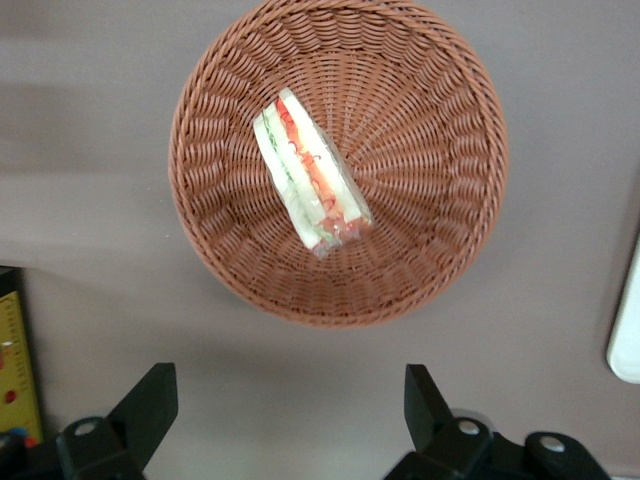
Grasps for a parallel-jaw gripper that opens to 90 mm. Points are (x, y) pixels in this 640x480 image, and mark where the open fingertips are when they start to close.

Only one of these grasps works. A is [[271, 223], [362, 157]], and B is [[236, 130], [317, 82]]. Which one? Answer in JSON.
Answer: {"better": "A", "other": "slips"}

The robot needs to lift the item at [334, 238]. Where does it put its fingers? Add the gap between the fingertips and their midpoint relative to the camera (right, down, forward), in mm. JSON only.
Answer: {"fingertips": [[278, 208], [350, 165]], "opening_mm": 66, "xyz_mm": [-7, -45, 301]}

